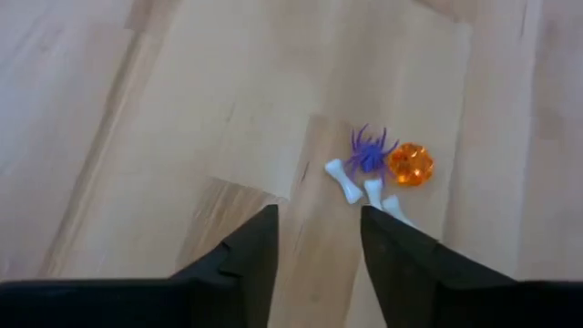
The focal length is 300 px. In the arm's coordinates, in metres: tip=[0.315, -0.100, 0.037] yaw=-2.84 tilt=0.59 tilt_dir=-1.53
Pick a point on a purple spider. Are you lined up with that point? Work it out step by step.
Purple spider: pixel (367, 158)
Where the gripper would land: (300, 222)
Offset right in the picture ≈ 0.038 m
Offset up in the picture ≈ 0.034 m
Picture right, in the arm's axes = (cos(yaw), sin(yaw)) = (cos(-2.84), sin(-2.84)) = (-0.955, -0.297)
Picture up, in the arm's axes = (-sin(yaw), cos(yaw)) = (0.297, -0.955)
Move = offset right × picture right + offset up × picture up = 0.038 × (-0.955, -0.297) + 0.034 × (0.297, -0.955) = (-0.026, -0.044) m
New position = tip + move = (0.315, -0.100) + (-0.026, -0.044) = (0.289, -0.144) m
Length of the move = √((-0.026)² + (-0.044)²) = 0.051 m
Lined up (within 0.02 m)? 0.051 ≥ 0.02, so no
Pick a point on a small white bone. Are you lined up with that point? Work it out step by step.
Small white bone: pixel (352, 192)
Where the gripper would land: (300, 222)
Offset right in the picture ≈ 0.029 m
Offset up in the picture ≈ 0.015 m
Picture right, in the arm's axes = (cos(yaw), sin(yaw)) = (cos(-2.84), sin(-2.84)) = (-0.955, -0.297)
Picture up, in the arm's axes = (-sin(yaw), cos(yaw)) = (0.297, -0.955)
Move = offset right × picture right + offset up × picture up = 0.029 × (-0.955, -0.297) + 0.015 × (0.297, -0.955) = (-0.023, -0.023) m
New position = tip + move = (0.315, -0.100) + (-0.023, -0.023) = (0.292, -0.123) m
Length of the move = √((-0.023)² + (-0.023)²) = 0.033 m
Lined up (within 0.02 m)? 0.033 ≥ 0.02, so no
